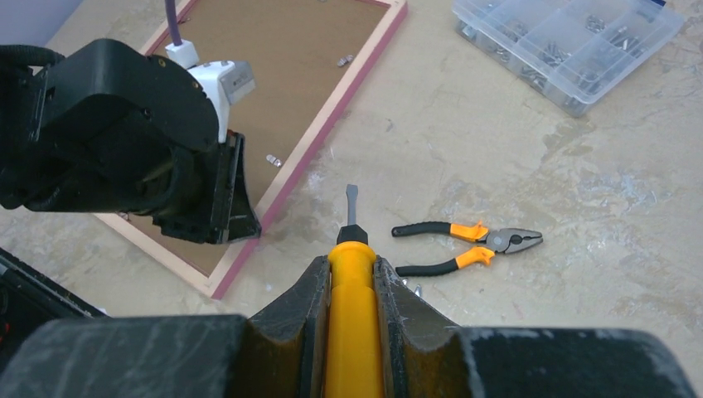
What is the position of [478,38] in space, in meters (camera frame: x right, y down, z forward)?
(0.144, -0.198, 0.427)

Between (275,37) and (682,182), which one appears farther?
(275,37)

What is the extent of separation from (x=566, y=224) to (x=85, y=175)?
391 millimetres

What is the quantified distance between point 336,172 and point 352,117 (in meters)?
0.075

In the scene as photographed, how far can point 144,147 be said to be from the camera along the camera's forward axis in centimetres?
19.6

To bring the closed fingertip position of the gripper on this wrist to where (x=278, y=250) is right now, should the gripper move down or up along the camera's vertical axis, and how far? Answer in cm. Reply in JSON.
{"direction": "down", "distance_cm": 2.5}

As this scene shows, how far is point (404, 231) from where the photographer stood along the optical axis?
14.45 inches

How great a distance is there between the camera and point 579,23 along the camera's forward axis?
0.384 m

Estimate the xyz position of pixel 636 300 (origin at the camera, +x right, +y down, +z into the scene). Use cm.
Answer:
(24.7, 8.6, 31.7)

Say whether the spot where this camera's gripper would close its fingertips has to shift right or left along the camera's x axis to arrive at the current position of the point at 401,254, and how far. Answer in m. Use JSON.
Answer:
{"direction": "right", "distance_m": 0.046}

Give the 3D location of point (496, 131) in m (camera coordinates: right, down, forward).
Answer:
(0.154, -0.081, 0.398)

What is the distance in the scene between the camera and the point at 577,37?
0.379 metres

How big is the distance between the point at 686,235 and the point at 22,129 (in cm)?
50.0

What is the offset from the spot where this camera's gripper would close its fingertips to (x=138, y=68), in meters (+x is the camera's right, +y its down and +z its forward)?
(-0.107, -0.093, 0.028)

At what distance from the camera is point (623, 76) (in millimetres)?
356

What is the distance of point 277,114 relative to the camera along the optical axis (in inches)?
18.01

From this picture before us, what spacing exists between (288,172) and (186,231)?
147 millimetres

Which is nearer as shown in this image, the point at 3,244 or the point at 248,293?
the point at 248,293

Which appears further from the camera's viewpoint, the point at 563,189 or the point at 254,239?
the point at 254,239

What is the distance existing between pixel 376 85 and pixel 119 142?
0.321 m

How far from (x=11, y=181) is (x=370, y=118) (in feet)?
1.083

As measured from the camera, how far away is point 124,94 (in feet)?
0.545

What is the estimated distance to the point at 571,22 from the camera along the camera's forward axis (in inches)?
15.20

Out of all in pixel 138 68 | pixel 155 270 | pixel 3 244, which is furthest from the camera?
pixel 3 244

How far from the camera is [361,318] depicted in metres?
0.104

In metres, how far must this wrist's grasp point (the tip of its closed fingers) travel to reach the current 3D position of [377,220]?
0.240

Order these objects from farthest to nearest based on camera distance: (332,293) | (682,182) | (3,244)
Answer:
(3,244) > (682,182) > (332,293)
